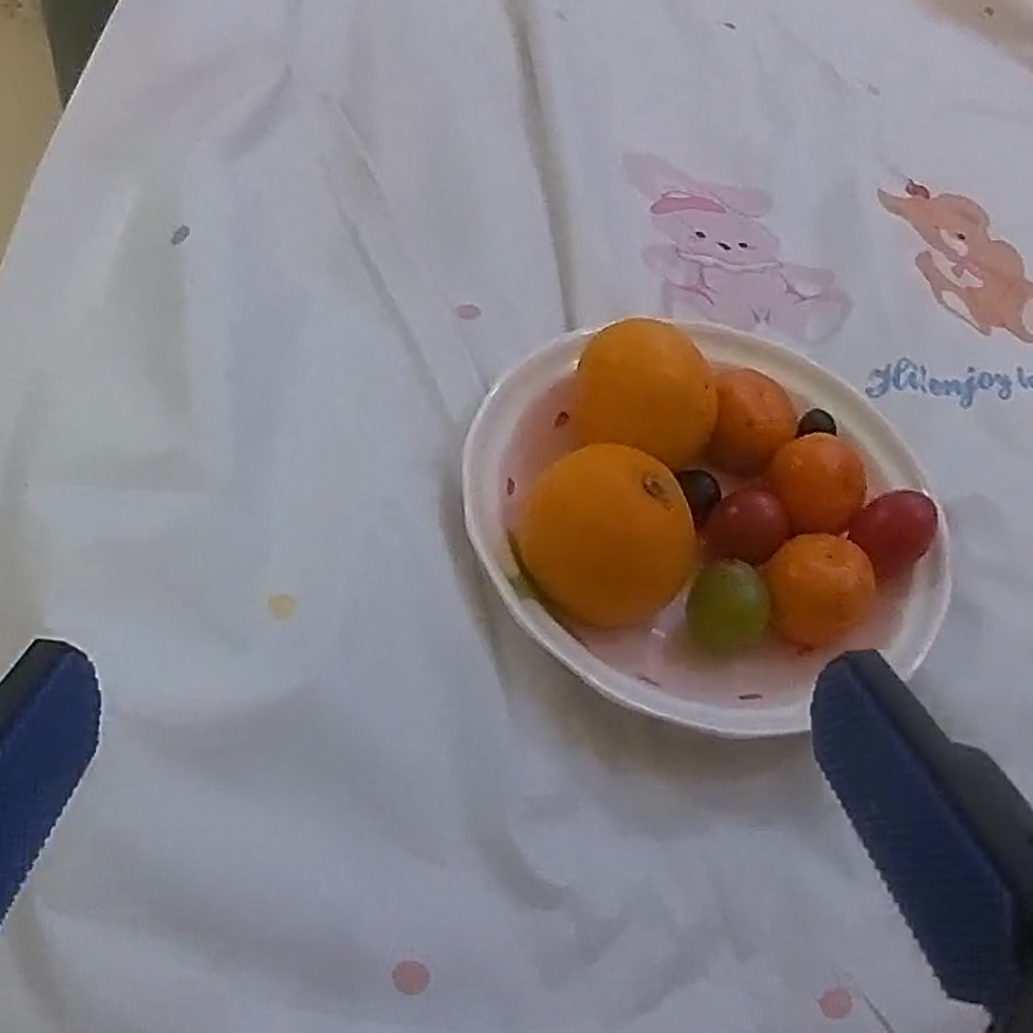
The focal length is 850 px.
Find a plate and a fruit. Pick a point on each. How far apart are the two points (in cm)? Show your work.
Plate: pixel (757, 691), depth ≈ 26.8 cm
Fruit: pixel (603, 536), depth ≈ 26.3 cm
Gap in the image plane ≈ 8.1 cm
Depth gap = 26.8 - 26.3 = 0.5 cm
Distance = √(gap in the image plane² + depth gap²) = √(8.1² + 0.5²) = 8.1 cm
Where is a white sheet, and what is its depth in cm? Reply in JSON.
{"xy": [375, 921], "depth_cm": 20.6}
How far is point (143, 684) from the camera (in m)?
0.23
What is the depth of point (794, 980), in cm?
19.7
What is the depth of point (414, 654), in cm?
26.2
